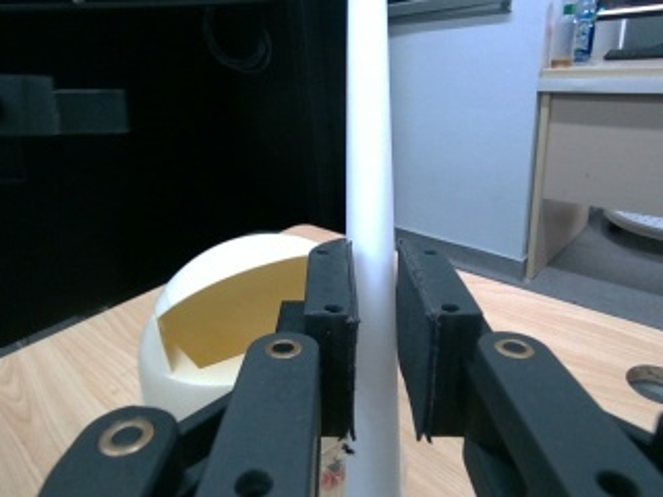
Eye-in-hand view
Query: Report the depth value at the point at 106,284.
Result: approx. 1.19 metres
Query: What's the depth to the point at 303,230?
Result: approx. 0.76 metres
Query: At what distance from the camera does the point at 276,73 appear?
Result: approx. 1.44 metres
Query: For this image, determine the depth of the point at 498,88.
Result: approx. 1.50 metres
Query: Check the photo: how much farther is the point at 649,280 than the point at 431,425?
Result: approx. 1.50 metres
